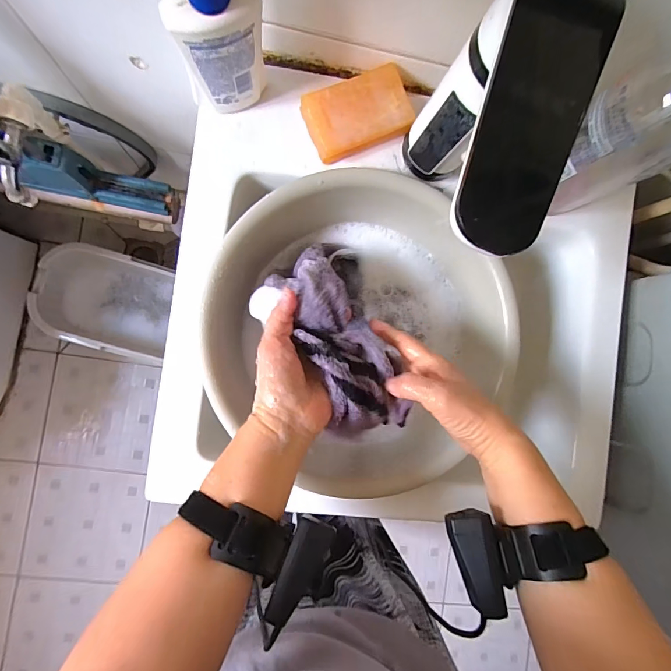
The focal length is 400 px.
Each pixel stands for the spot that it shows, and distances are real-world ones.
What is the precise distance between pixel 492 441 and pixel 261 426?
18.3 cm

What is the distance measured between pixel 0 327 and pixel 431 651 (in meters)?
1.177

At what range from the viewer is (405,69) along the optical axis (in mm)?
413

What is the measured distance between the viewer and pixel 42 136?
22.19 inches

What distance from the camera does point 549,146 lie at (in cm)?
21.5

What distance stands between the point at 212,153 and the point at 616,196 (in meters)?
0.460

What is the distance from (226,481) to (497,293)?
12.98 inches

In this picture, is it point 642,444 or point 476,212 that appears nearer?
point 476,212

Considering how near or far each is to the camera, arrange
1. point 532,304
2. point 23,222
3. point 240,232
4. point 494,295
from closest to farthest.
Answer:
point 240,232 → point 494,295 → point 532,304 → point 23,222

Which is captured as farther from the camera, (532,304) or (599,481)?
(532,304)

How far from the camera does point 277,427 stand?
30.9 cm

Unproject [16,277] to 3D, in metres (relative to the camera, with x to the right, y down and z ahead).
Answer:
(-0.818, -0.148, 1.014)

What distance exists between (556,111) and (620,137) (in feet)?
0.464

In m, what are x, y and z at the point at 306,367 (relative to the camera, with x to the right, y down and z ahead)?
(-0.026, 0.029, 0.350)

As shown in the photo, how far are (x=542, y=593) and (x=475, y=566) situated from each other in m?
0.044

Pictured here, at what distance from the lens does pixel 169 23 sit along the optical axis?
0.962ft

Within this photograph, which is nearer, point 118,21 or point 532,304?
point 118,21

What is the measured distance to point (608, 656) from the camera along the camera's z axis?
239mm

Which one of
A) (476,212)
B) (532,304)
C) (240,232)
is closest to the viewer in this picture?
(476,212)

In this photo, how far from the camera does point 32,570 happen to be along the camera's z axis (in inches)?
42.31

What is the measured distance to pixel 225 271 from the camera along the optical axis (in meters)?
0.386

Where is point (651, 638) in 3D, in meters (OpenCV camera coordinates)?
(0.193, 0.185, 0.242)

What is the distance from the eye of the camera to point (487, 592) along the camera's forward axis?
28.2 cm
